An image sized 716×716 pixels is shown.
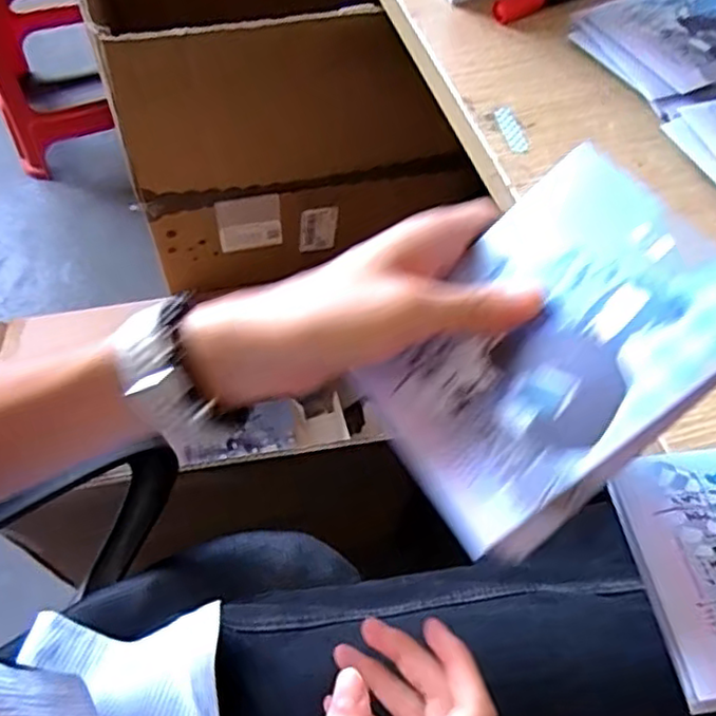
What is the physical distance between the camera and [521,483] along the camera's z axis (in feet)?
0.950

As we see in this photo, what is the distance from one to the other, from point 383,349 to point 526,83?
33.6 cm

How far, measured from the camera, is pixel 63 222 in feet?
4.785

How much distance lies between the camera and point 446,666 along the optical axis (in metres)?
0.318

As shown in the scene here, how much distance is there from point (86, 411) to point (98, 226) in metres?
1.214

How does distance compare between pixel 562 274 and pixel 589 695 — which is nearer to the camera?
pixel 562 274

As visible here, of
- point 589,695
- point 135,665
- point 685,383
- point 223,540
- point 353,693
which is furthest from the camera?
point 223,540

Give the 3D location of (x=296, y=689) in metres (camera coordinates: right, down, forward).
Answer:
(-0.039, 0.205, 0.423)

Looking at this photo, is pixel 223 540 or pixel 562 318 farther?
pixel 223 540

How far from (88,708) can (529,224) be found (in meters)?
0.332

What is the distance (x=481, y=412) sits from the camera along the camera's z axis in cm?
30.4

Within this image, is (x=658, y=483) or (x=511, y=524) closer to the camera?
(x=511, y=524)

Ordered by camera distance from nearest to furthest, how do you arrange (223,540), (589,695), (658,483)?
1. (658,483)
2. (589,695)
3. (223,540)

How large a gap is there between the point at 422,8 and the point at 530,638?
487mm

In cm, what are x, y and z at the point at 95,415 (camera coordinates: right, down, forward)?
(-13.3, 2.9, 34.3)

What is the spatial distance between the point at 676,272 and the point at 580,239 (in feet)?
0.131

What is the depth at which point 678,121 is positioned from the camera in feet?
1.645

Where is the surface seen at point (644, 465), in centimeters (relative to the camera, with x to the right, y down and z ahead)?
(13.8, 5.3, 35.3)

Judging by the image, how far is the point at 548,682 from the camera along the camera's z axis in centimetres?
39.6

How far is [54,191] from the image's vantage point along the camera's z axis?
1.509m

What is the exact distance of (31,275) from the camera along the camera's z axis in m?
1.420

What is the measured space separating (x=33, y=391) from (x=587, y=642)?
33.5cm

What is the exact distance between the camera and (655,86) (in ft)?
1.692
